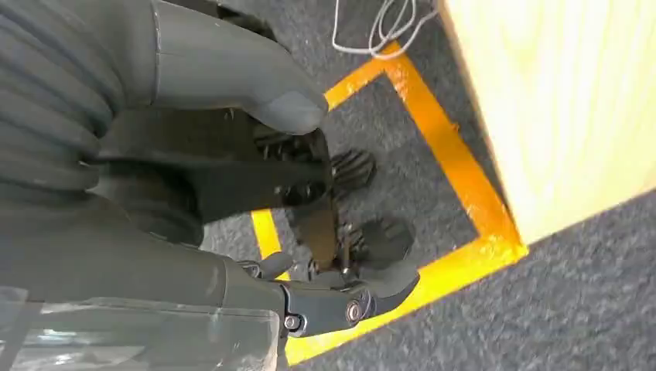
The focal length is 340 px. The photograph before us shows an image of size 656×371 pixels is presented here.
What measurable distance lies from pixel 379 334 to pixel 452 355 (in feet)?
0.45

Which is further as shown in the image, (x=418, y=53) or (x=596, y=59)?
(x=418, y=53)

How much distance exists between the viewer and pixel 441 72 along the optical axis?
0.76 meters

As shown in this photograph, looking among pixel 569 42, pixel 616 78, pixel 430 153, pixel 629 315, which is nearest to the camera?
pixel 569 42

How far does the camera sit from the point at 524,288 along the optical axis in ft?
1.80

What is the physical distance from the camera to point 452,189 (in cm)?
66.3

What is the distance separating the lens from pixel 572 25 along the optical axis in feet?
0.55

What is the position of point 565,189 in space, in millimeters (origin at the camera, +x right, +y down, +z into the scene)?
(275, 2, 385)

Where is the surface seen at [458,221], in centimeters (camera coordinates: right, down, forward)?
(24.8, 6.4, 63.7)

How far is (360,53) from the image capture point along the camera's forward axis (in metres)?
0.90

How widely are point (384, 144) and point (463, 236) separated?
0.27m

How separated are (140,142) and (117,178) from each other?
30 mm

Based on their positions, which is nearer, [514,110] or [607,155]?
[514,110]

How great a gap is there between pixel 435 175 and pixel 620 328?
0.37 metres

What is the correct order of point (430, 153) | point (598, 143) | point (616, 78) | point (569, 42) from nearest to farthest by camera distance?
point (569, 42) → point (616, 78) → point (598, 143) → point (430, 153)

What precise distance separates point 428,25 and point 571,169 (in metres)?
0.62

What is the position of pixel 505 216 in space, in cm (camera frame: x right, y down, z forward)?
(31.9, 5.1, 59.9)

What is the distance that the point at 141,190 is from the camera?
223 mm

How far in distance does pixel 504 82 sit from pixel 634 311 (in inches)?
19.62

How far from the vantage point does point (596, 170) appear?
0.36 meters

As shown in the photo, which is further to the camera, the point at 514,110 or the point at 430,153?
the point at 430,153

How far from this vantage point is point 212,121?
27.6cm

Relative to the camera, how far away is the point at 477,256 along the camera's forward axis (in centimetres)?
60.0
